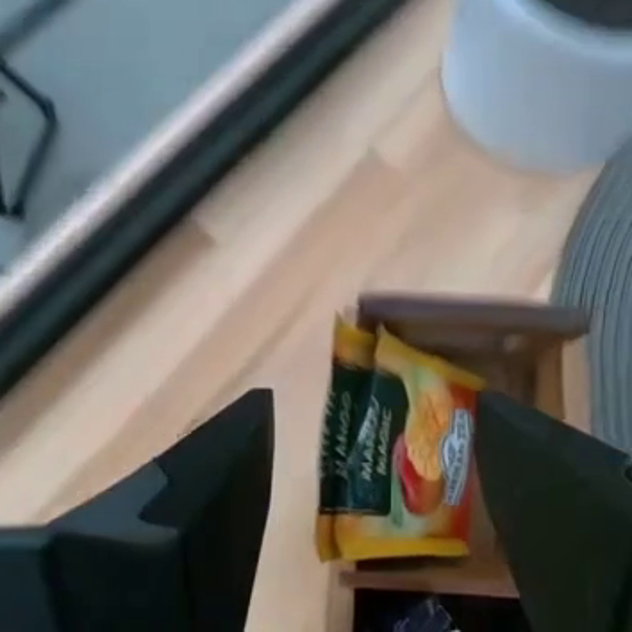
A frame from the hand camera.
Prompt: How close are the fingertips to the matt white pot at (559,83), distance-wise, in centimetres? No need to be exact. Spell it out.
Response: Sixteen centimetres

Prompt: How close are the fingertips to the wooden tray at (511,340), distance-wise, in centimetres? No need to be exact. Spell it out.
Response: Nine centimetres

